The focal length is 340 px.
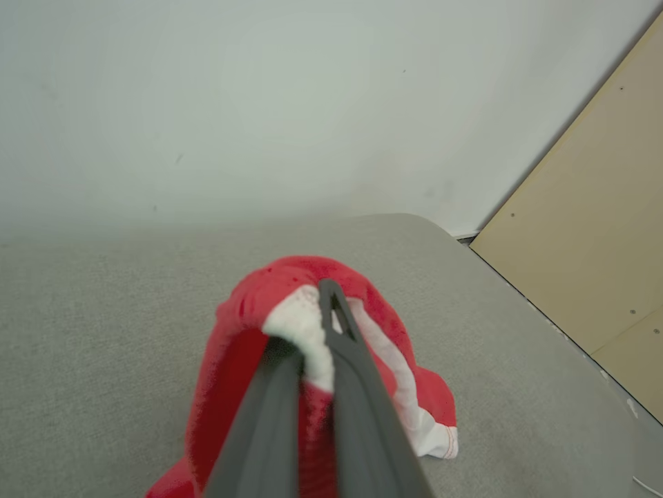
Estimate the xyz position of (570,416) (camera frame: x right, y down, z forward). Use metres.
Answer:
(0.277, 0.195, 0.413)

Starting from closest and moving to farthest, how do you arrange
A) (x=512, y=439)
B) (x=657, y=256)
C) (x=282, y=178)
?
(x=512, y=439) < (x=282, y=178) < (x=657, y=256)

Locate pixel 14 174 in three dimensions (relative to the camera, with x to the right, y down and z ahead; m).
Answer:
(-0.381, -0.089, 0.367)

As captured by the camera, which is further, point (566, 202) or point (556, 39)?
point (566, 202)

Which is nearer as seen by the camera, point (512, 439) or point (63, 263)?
point (63, 263)

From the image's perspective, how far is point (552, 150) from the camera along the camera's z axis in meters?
1.290

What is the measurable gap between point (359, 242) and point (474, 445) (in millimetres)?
294

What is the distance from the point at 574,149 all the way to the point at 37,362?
4.987 feet

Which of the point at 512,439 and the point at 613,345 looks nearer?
the point at 512,439

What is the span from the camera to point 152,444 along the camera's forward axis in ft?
0.660

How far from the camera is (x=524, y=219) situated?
1.395 m

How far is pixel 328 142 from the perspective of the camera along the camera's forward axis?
648mm

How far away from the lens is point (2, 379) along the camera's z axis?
0.627 feet

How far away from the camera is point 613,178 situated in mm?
1171

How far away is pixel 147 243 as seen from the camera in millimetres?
343

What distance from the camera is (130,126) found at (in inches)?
16.33

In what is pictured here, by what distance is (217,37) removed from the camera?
407 mm

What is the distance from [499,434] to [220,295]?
301 mm

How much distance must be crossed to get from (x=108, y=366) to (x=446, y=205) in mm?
1090

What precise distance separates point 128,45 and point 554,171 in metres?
1.410

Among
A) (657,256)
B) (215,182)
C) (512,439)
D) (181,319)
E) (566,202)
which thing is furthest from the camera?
(566,202)

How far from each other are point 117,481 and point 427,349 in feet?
1.009

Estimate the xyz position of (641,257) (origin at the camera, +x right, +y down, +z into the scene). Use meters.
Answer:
(1.023, 0.028, 1.169)
